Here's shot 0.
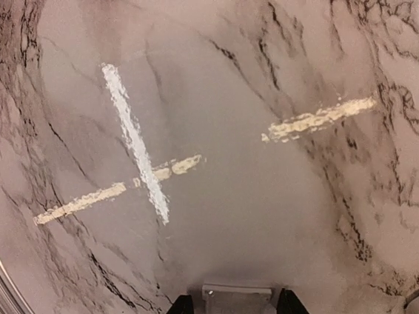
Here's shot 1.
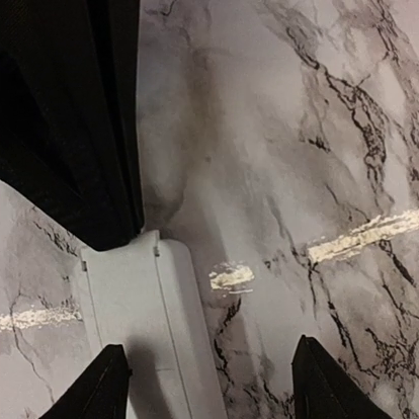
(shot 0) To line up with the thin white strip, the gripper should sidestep left.
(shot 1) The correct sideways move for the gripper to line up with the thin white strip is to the right.
